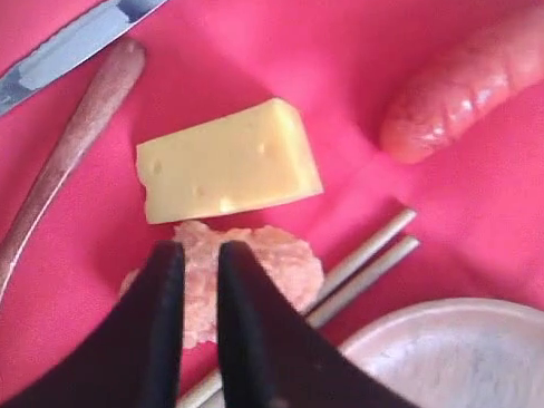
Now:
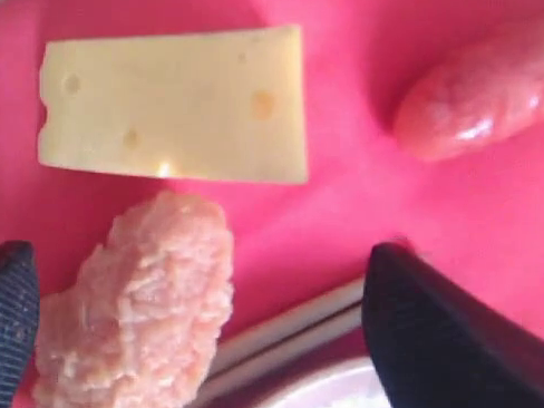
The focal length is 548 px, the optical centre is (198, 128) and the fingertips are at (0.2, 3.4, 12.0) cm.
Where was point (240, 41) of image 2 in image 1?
[247, 115]
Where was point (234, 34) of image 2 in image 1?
[243, 111]
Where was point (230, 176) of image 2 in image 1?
[264, 199]
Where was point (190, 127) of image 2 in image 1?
[232, 176]
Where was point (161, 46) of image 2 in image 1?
[202, 130]
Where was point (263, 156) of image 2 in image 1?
[280, 183]
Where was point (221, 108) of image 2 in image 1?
[247, 160]
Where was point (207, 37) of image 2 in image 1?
[228, 117]
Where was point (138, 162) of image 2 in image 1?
[208, 206]
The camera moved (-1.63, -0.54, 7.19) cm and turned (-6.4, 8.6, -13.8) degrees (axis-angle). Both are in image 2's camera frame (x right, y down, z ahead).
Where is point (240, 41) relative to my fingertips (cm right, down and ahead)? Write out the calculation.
In image 1: (247, 115)
Lens distortion: small
Corrected for the turn = (247, 115) rotated by (6.4, -8.6, 13.8) degrees = (174, 56)
Shift in x = 174 - 240 = -66 px
Pixels from centre = 174 - 198 = -24 px
Depth = (focal length * move right - pixels from centre * move ahead) / shift = (548 * (-1.63) - (-24) * 7.19) / (-66) = (-893.24 - (-172.56)) / (-66) = -720.68 / (-66) = 10.9 cm
Right of the camera = (x - centre x) * depth / focal length = (240 - 198) * 10.9 / 548 = 0.8 cm
Down from the camera = (y - centre y) * depth / focal length = (41 - 128) * 10.9 / 548 = -1.7 cm
From the fingertips = (right, down, depth) - fingertips = (0.8, -1.7, 10.9) - (0.2, 3.4, 12.0) = (0.6, -5.1, -1.1) cm
If I closed now, would that point be between the fingertips? no
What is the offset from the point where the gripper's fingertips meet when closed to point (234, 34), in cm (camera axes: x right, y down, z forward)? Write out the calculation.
In image 1: (243, 111)
Lens distortion: small
Corrected for the turn = (243, 111) rotated by (6.4, -8.6, 13.8) degrees = (172, 51)
Shift in x = 172 - 234 = -62 px
Pixels from centre = 172 - 198 = -26 px
Depth = (focal length * move right - pixels from centre * move ahead) / shift = (548 * (-1.63) - (-26) * 7.19) / (-62) = (-893.24 - (-186.94)) / (-62) = -706.3 / (-62) = 11.4 cm
Right of the camera = (x - centre x) * depth / focal length = (234 - 198) * 11.4 / 548 = 0.7 cm
Down from the camera = (y - centre y) * depth / focal length = (34 - 128) * 11.4 / 548 = -2.0 cm
From the fingertips = (right, down, depth) - fingertips = (0.7, -2.0, 11.4) - (0.2, 3.4, 12.0) = (0.5, -5.4, -0.6) cm
If I closed now, would that point be between the fingertips? no
